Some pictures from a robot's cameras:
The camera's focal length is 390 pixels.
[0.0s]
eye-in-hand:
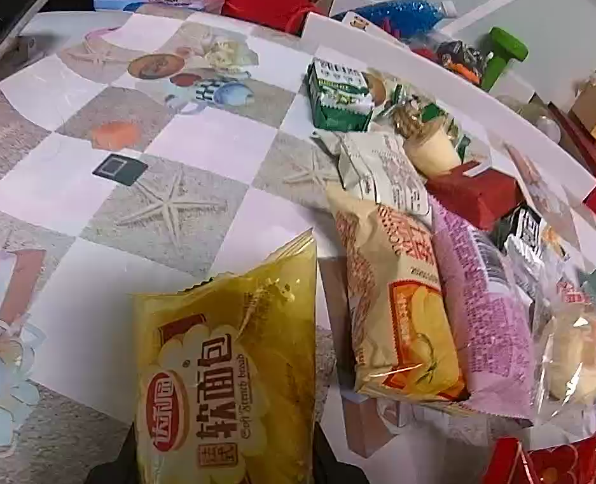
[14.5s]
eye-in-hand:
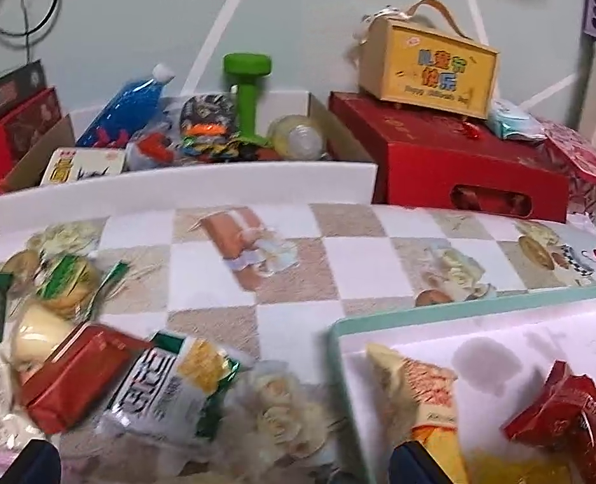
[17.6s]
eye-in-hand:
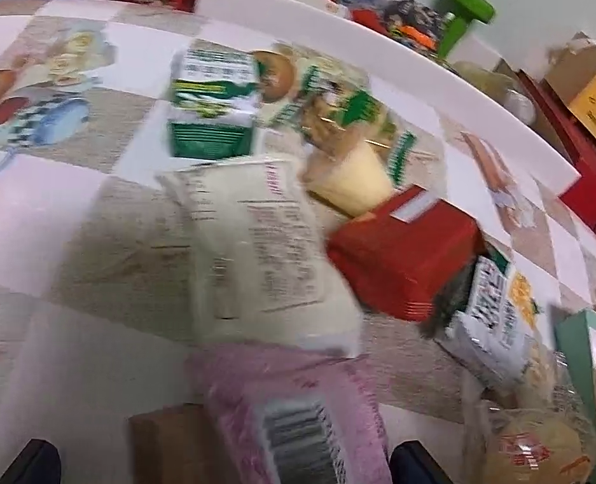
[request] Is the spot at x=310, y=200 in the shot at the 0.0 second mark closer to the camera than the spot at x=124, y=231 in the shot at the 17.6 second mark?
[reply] no
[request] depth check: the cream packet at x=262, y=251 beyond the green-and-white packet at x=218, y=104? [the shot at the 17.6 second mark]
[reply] no
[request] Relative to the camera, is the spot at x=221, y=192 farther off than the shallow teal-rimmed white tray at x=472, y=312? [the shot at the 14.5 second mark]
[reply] yes
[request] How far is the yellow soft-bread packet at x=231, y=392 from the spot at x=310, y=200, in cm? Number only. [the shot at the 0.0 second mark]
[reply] 14.1
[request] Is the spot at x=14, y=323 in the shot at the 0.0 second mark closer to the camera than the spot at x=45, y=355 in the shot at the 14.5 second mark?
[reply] yes
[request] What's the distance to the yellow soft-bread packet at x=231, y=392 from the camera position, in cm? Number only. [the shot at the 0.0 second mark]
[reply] 8.1
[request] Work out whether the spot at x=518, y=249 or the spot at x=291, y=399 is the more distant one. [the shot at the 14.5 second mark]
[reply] spot at x=518, y=249
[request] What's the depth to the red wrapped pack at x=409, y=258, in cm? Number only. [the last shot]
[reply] 14.4
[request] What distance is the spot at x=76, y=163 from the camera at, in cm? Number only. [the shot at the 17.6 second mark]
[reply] 15.3
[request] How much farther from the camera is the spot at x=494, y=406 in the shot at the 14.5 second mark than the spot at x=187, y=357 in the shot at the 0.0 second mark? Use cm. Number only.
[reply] 12.2
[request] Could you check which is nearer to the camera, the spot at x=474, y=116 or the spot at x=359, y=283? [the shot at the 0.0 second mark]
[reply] spot at x=359, y=283
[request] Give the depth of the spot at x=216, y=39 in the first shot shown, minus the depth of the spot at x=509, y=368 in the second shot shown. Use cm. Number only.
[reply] 7.8
